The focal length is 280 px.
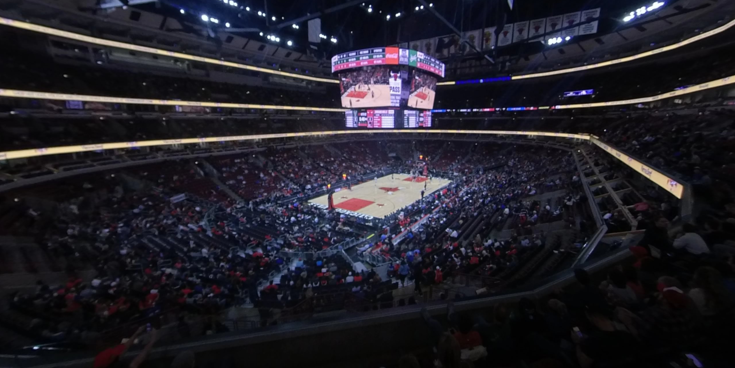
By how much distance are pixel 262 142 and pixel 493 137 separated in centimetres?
2710

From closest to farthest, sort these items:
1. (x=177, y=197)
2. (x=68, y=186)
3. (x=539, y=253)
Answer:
(x=539, y=253) → (x=68, y=186) → (x=177, y=197)

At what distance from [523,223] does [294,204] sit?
47.5ft

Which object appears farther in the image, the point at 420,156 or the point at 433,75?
the point at 420,156

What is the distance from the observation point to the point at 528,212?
12.1 m

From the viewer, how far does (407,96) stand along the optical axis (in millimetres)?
22486

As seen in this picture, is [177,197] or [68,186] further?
[177,197]

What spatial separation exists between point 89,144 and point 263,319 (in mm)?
18729

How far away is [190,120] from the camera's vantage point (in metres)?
24.8

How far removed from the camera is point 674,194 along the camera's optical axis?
6.55m

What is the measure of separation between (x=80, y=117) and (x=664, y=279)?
26366mm

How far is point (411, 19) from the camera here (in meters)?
32.2

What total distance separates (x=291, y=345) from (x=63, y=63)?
84.4 ft

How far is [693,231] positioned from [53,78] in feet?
89.7

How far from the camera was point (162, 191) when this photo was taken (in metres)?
18.3

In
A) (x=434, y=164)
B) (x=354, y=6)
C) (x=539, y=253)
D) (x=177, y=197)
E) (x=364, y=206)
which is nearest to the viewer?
(x=539, y=253)

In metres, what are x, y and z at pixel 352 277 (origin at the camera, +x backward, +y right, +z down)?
(-8.66, -0.40, 2.84)

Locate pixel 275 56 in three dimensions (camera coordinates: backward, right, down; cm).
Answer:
(-3094, -978, -1382)

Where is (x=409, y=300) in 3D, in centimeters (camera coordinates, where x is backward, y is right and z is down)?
(-507, 79, 209)

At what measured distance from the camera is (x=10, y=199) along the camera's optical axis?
1263cm

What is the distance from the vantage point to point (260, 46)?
28.5m

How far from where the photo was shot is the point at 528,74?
31.2 m
